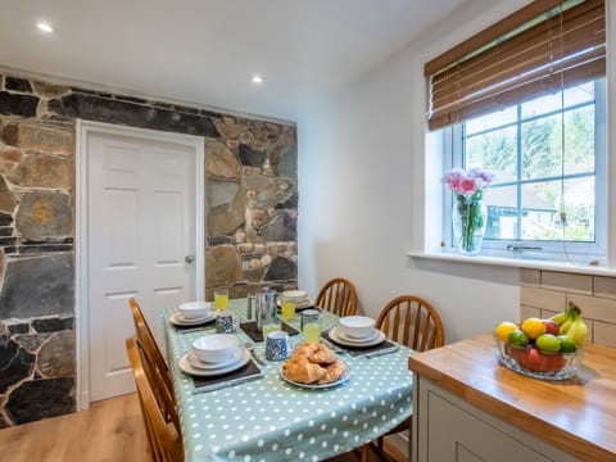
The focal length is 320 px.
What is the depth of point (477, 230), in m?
1.547
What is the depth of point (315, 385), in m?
1.014
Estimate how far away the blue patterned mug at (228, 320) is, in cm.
154.6
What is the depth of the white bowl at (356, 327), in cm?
135.7
